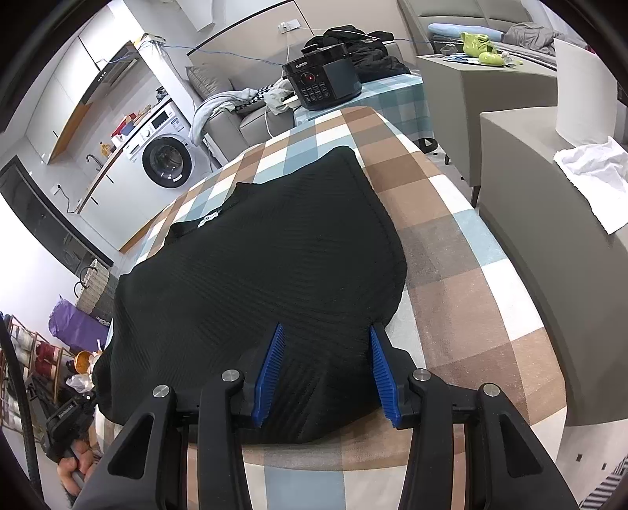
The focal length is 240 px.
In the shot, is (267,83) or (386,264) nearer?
(386,264)

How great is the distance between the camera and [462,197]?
0.221 metres

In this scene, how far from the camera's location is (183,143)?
156.6cm

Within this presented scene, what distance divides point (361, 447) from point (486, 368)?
107mm

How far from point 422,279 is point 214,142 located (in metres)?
1.894

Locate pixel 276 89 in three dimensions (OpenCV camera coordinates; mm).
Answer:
(-309, -1172, 1214)

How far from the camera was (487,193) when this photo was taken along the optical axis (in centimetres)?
29.4

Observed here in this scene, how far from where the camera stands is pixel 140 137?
4.610 ft

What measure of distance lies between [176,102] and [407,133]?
181.3 cm

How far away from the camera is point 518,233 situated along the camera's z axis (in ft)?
0.790

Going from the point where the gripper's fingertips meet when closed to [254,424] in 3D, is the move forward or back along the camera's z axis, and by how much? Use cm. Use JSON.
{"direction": "back", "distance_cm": 6.8}

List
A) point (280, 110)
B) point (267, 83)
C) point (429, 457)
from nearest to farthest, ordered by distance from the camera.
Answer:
point (429, 457) < point (280, 110) < point (267, 83)

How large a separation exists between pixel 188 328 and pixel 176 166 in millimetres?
2233

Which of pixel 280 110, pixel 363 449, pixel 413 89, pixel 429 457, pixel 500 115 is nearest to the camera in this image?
pixel 429 457

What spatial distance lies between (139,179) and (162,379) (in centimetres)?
248.8

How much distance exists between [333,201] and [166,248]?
351 mm

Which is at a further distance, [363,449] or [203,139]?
[203,139]

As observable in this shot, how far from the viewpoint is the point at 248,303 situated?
22.8 centimetres

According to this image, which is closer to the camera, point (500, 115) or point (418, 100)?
point (500, 115)

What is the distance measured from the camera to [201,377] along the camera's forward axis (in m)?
0.200

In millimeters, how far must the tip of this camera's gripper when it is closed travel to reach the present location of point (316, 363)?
41

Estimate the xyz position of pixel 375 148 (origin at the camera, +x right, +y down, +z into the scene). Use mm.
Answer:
(82, -189, 337)

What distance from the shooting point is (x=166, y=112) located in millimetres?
1329

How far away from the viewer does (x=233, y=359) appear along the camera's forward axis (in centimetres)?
20.1

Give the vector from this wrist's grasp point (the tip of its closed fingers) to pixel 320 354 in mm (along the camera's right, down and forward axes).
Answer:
(-3, 24, 30)

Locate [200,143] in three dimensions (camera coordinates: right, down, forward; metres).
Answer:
(-0.959, -0.966, 1.481)

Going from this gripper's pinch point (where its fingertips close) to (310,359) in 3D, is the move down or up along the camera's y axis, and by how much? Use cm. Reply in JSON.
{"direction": "down", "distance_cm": 2.9}
